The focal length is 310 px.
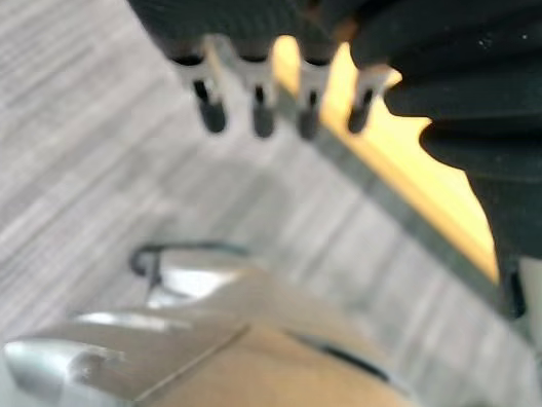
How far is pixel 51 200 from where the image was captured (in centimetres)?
51.2

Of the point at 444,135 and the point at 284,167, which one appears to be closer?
the point at 444,135

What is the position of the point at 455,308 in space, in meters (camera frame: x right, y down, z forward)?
(0.380, 0.216, 0.640)

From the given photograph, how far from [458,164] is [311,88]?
0.233 feet

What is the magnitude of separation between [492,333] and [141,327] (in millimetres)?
735

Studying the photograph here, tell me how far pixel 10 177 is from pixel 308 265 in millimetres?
531

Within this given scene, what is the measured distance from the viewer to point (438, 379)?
0.60 metres

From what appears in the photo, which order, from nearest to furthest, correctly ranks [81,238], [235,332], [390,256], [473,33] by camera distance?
[473,33] → [235,332] → [81,238] → [390,256]

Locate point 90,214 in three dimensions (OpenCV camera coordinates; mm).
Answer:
(-304, 18, 521)

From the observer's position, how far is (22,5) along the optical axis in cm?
56.9

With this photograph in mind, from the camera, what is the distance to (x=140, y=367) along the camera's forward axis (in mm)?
144

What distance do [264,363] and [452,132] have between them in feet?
0.43

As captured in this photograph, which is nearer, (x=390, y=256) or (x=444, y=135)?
(x=444, y=135)

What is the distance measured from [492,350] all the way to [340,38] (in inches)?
31.35

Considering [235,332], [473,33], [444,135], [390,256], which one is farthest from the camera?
[390,256]

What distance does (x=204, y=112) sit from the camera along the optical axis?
151mm

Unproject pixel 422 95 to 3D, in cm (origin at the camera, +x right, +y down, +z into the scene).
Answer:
(3.9, -2.8, 7.9)

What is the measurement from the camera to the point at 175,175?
569 millimetres

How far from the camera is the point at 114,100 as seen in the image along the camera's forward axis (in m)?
0.57

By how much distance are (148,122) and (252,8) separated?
558 mm

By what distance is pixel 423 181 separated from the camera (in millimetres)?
451

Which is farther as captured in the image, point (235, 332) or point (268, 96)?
point (235, 332)

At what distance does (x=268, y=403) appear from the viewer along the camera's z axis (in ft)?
0.41
